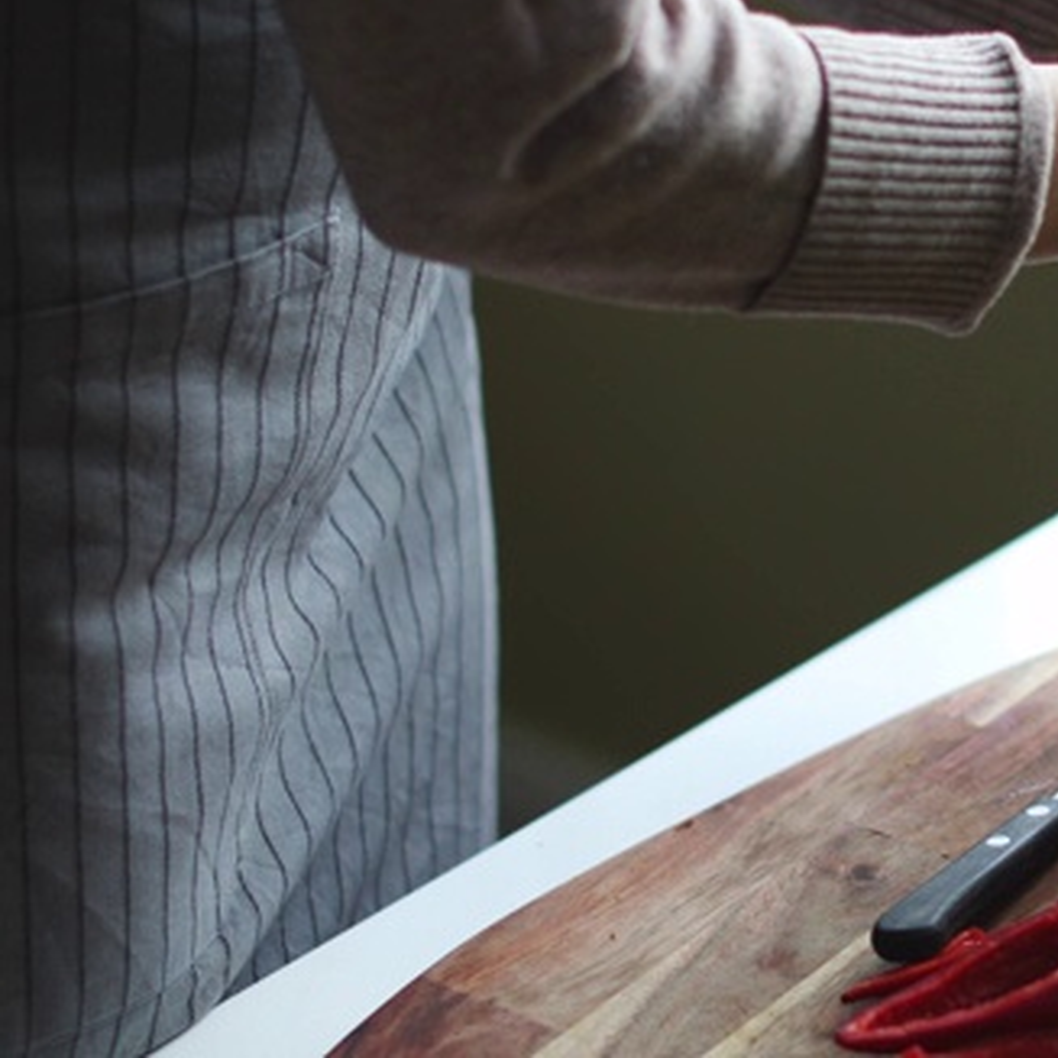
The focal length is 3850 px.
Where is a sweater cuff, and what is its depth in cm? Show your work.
Pixel: (920, 179)
Endpoints: (865, 315), (975, 37)
Size in pixels = √((975 − 865)² + (315 − 37)²) = 299 px
Actual size ≈ 9.3 cm
Distance from the camera = focal length × actual size ÷ size in pixels = 3850 × 9.3 ÷ 299 = 119.7 cm
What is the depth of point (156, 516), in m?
1.313
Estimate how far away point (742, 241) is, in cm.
117.9
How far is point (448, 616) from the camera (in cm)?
158.1
